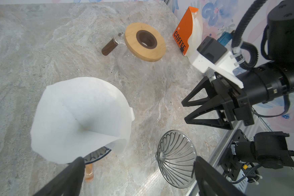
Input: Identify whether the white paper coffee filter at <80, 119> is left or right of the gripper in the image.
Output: Left
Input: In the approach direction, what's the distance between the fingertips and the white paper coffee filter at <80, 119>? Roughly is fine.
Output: Approx. 91 mm
